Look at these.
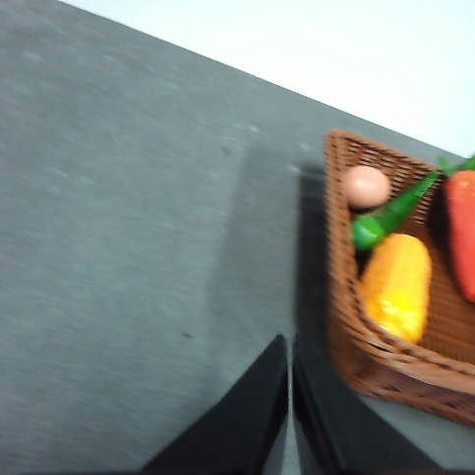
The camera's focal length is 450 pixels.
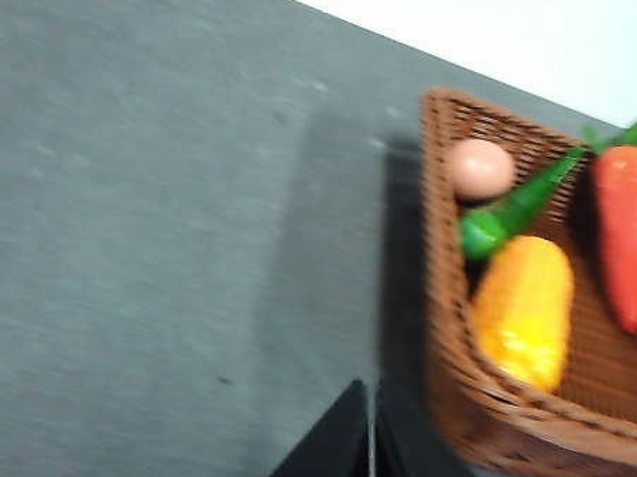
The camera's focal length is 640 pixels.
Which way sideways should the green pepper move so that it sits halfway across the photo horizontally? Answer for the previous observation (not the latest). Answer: left
